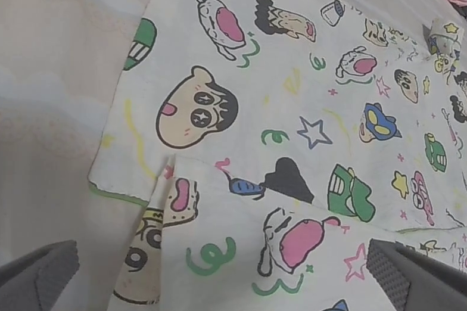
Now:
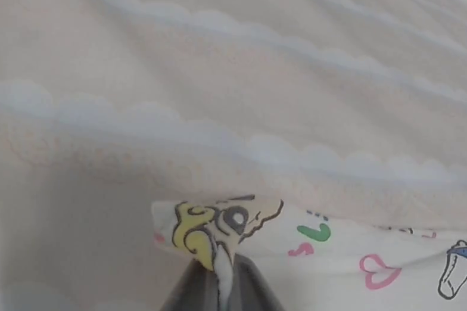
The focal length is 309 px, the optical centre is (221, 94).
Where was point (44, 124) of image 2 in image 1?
out of view
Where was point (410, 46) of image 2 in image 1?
out of view
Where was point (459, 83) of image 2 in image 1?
out of view
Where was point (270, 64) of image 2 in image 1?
out of view
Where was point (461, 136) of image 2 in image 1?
out of view
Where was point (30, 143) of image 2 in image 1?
out of view
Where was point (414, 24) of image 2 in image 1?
out of view
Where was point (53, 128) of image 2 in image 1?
out of view
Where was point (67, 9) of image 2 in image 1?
out of view
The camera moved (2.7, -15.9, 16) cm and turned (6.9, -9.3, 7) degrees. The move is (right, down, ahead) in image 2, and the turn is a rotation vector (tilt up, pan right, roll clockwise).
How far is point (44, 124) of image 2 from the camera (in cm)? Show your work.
Same point in image 1: out of view, so can't triangulate
Estimated depth ≈ 11.3 cm
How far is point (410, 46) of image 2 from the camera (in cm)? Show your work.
Same point in image 1: out of view, so can't triangulate
Estimated depth ≈ 24.6 cm
